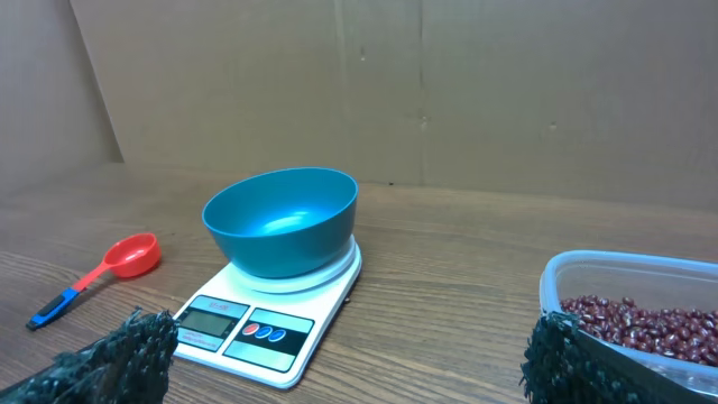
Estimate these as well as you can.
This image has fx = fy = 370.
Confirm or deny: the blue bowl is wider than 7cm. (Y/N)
Y
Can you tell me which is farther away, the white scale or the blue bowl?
The blue bowl
